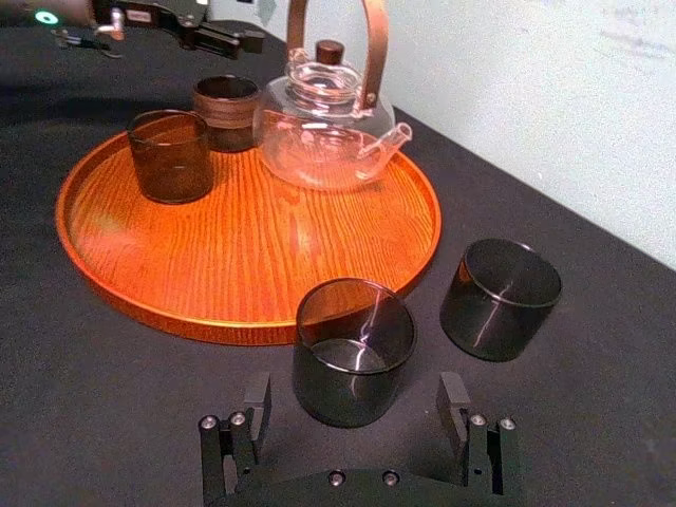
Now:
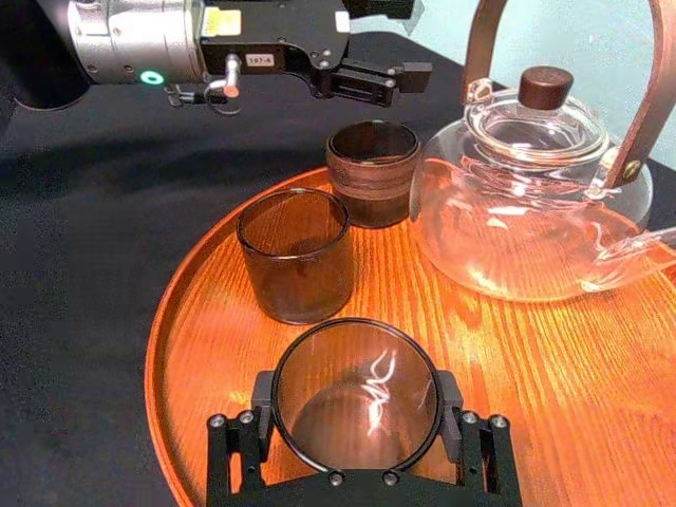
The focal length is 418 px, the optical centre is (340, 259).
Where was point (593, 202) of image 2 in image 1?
[356, 120]
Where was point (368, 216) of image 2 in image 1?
[224, 143]
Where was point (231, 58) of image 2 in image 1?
[115, 11]
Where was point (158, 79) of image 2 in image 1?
[52, 20]
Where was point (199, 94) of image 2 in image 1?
[85, 39]
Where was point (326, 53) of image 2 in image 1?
[190, 16]
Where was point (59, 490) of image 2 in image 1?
out of view
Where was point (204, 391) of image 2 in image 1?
[104, 238]
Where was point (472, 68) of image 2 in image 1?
[291, 40]
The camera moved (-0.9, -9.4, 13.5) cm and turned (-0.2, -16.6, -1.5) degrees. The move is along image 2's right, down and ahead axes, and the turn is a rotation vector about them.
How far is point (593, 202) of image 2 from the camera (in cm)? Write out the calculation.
Match in image 1: (356, 120)
Lens distortion: small
Without the rotation = (356, 120) rotated by (0.2, 16.6, 1.5) degrees = (486, 113)
Shift in x = 486 − 593 = -107 px
Pixels from centre = 486 − 340 = 146 px
Depth = (focal length × move right − pixels from centre × move ahead) ÷ shift = (418 × (-0.9) − 146 × 13.5) ÷ (-107) = (-376.2 − 1971) ÷ (-107) = -2347.2 ÷ (-107) = 21.9 cm
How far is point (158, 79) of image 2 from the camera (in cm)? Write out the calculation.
Match in image 1: (52, 20)
Lens distortion: small
Without the rotation = (52, 20) rotated by (0.2, 16.6, 1.5) degrees = (209, 45)
Shift in x = 209 − 158 = 51 px
Pixels from centre = 209 − 340 = -131 px
Depth = (focal length × move right − pixels from centre × move ahead) ÷ shift = (418 × (-0.9) − (-131) × 13.5) ÷ 51 = (-376.2 − (-1768.5)) ÷ 51 = 1392.3 ÷ 51 = 27.3 cm
